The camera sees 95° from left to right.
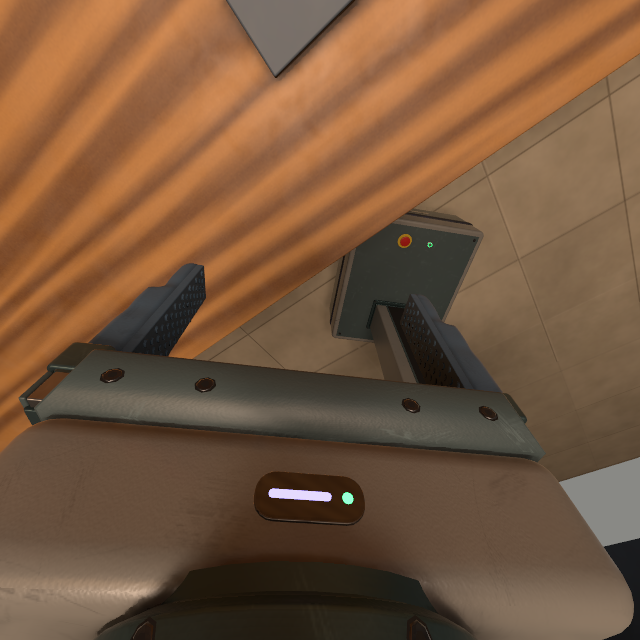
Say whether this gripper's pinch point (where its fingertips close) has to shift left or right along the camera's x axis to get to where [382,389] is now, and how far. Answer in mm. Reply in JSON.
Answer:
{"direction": "right", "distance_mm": 23}

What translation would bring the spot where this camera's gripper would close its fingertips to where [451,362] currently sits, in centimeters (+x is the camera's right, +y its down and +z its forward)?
(5.8, 3.0, -4.9)

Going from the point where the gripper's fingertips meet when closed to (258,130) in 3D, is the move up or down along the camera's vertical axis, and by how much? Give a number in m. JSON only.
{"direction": "up", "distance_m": 0.170}

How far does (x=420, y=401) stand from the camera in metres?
0.07

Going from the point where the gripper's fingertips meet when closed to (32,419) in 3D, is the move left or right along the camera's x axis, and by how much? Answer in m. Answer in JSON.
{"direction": "left", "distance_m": 0.065}

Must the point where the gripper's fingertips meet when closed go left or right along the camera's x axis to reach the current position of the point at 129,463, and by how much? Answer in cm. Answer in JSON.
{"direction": "left", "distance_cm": 2.6}

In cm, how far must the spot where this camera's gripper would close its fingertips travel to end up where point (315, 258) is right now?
20.3

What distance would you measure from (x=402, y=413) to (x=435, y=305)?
3.780ft

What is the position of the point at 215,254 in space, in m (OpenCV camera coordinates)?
(-0.125, -0.079, 0.352)

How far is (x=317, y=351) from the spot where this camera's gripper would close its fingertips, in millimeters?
1438

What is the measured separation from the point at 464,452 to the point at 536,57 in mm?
360

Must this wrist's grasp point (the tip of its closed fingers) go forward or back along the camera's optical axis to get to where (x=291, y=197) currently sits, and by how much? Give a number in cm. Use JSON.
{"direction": "forward", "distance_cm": 15.5}

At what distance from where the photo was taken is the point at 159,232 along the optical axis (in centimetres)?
33.7

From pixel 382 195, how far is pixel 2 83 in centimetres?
36.5

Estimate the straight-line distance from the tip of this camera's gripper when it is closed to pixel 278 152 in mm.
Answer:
207

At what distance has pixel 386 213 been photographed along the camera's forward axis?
0.33 meters

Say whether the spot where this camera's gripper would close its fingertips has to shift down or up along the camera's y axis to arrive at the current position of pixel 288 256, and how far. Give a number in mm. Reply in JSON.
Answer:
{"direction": "up", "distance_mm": 63}

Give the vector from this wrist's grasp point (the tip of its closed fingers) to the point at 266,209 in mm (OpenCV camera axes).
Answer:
(-53, -109, 162)

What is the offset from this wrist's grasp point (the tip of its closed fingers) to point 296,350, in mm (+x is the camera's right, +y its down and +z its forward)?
(-120, 178, 1420)

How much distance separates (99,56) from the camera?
254 mm
